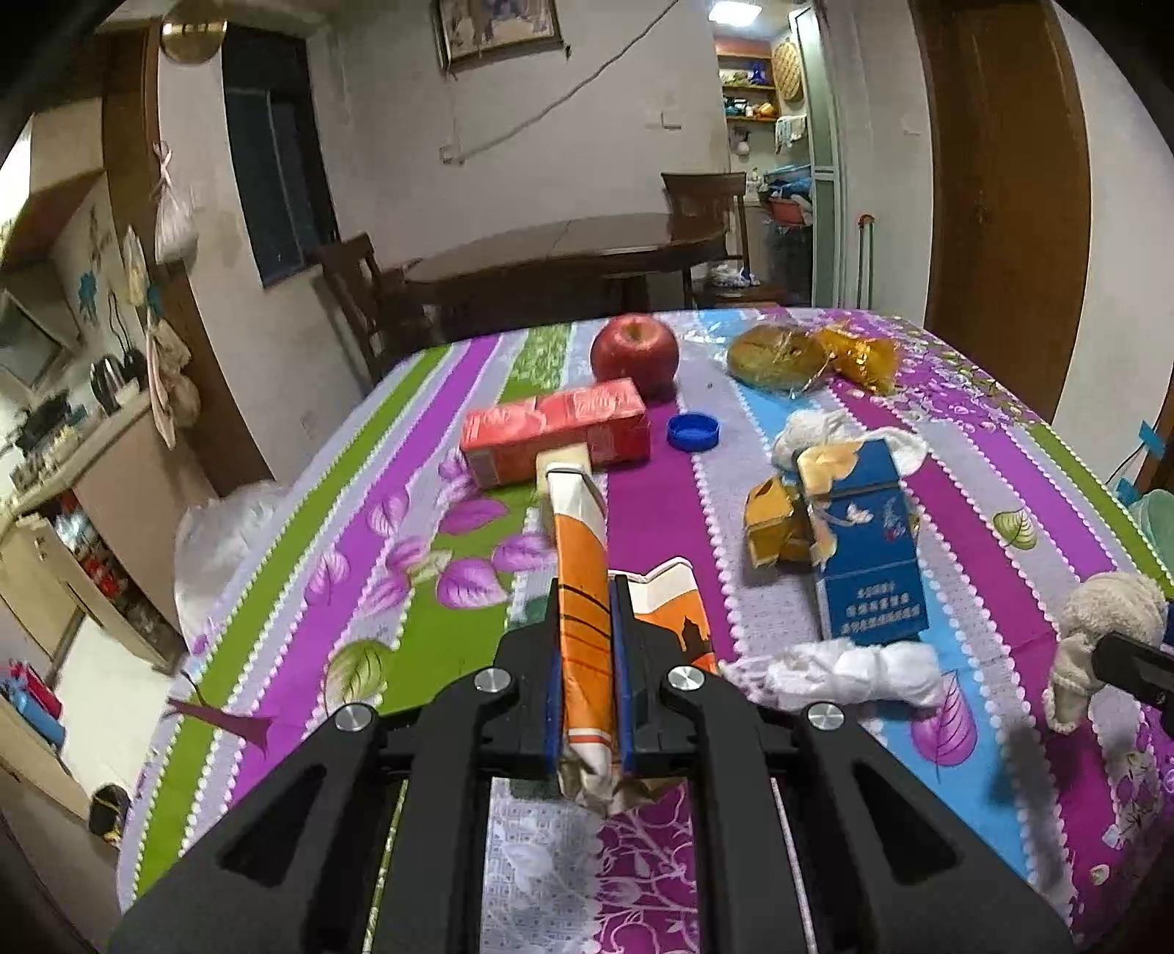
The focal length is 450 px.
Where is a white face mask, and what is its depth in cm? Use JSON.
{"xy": [843, 672], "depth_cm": 15.2}
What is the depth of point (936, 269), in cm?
146.3
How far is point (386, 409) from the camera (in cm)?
48.3
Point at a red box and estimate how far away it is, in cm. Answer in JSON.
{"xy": [557, 434], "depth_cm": 30.8}
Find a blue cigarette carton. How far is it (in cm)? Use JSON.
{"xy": [866, 565], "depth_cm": 18.3}
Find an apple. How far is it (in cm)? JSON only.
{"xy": [634, 352], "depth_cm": 37.2}
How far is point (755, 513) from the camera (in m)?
0.220
